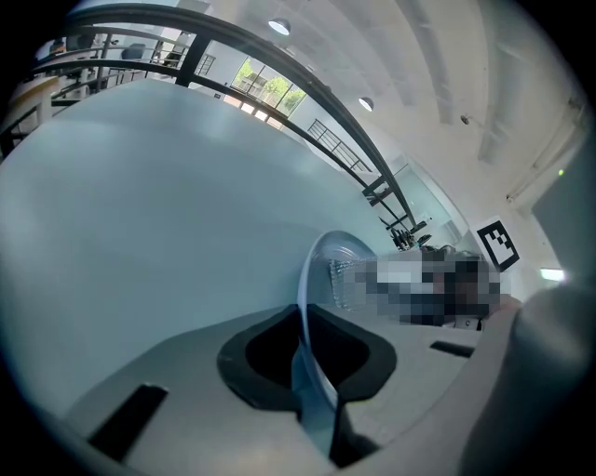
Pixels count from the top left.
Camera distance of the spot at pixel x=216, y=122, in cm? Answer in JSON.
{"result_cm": 23.5}
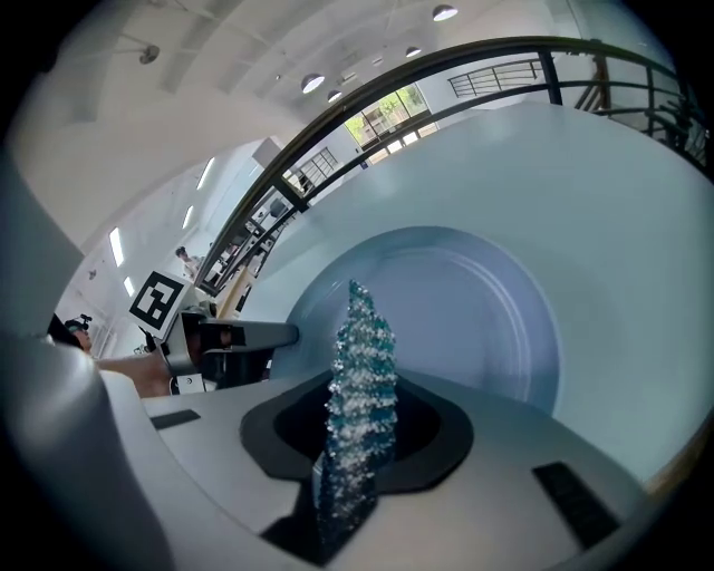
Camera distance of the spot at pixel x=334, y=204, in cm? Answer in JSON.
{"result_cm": 52.0}
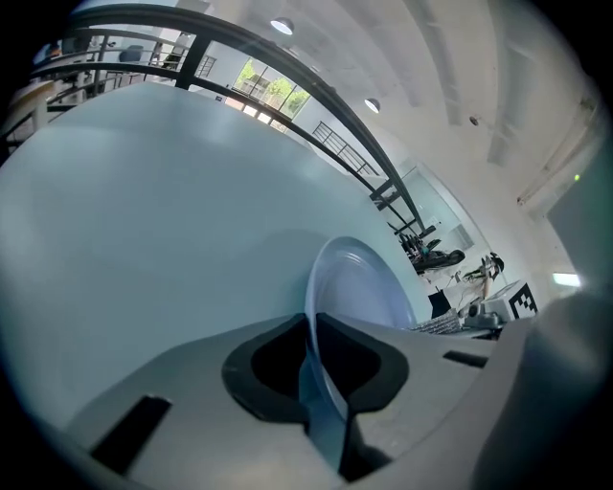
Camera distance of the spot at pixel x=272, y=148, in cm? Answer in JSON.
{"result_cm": 32.8}
